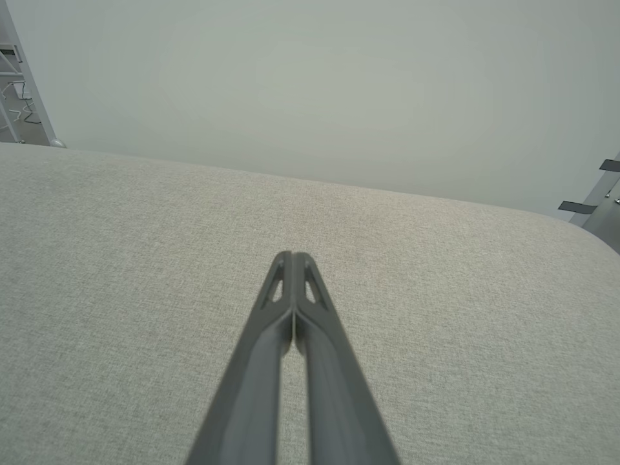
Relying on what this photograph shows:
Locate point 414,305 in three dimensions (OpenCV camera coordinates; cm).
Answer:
(8.9, 6.2, 28.0)

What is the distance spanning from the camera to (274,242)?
31.9 cm

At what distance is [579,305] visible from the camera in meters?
0.32

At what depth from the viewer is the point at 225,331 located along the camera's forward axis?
0.23 m

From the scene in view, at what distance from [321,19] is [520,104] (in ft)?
1.17

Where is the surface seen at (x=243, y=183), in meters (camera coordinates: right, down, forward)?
(-0.090, -0.066, 0.420)

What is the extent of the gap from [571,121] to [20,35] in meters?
1.05

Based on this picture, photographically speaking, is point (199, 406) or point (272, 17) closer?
point (199, 406)

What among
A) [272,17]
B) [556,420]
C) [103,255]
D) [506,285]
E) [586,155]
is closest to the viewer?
[556,420]

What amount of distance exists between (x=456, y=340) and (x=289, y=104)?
490 millimetres

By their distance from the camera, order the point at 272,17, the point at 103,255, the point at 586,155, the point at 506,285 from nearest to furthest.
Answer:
the point at 103,255 < the point at 506,285 < the point at 272,17 < the point at 586,155

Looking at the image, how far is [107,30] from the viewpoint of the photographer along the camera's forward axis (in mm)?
550

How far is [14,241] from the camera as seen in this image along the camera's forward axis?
27.6 centimetres

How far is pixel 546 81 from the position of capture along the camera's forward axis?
1.705 feet

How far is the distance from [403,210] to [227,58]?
41.7 centimetres

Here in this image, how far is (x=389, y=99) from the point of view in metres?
0.57

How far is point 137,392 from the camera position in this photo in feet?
0.64

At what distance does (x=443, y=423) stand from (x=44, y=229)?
384 millimetres

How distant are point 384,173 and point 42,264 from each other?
57.3 cm

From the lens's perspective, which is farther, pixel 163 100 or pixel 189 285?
pixel 163 100

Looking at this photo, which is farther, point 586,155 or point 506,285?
point 586,155

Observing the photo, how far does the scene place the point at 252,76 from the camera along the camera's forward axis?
569 mm

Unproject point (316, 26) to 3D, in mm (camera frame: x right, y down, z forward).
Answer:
(10, -334, 509)
